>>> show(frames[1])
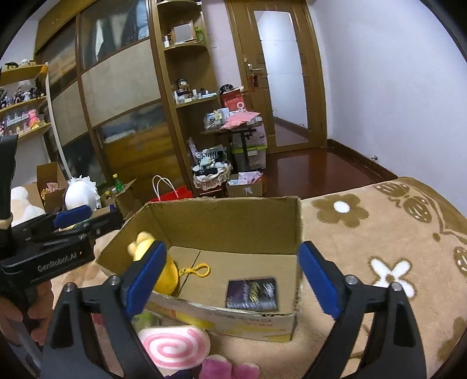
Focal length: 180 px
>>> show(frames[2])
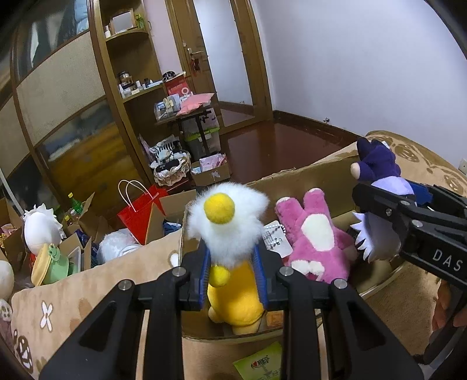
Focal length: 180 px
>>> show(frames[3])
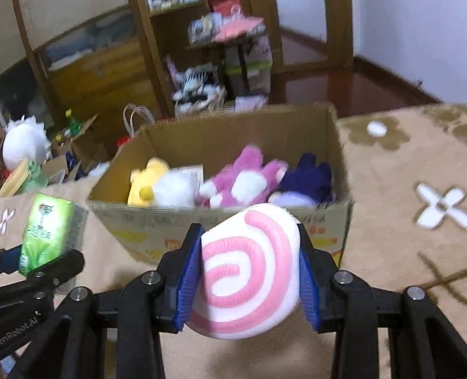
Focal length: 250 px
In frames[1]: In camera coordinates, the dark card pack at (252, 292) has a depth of 19.5cm.
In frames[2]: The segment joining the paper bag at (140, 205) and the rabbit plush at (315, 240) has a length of 71.3cm.
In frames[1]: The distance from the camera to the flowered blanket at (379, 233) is 23.3cm.
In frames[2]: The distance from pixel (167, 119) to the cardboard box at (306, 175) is 94.0cm.
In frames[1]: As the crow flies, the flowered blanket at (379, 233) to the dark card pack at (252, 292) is 24.3cm.
